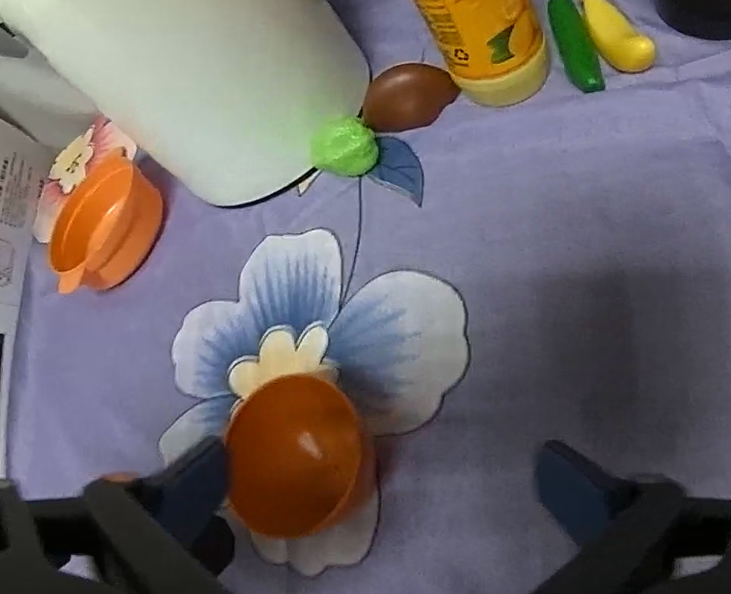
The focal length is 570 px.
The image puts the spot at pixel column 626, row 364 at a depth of 0.20 m.
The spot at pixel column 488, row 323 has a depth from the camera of 0.24 m.
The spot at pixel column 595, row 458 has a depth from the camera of 0.19 m.
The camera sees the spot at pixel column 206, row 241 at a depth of 0.35 m.
